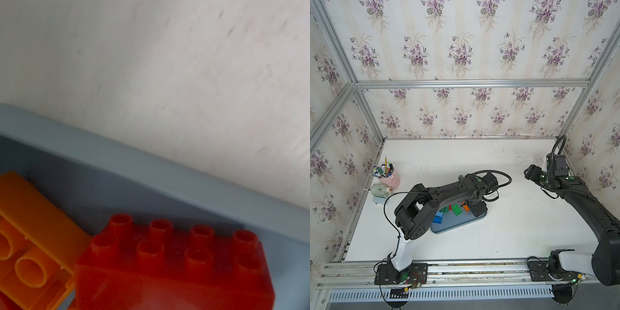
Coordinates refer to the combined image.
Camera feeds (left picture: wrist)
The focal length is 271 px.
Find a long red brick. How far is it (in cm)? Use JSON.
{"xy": [174, 284], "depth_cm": 8.8}
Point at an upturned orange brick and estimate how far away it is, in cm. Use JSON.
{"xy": [16, 242], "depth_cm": 10.1}
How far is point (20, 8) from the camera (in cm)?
9.5
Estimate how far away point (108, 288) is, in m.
0.092
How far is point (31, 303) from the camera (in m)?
0.108
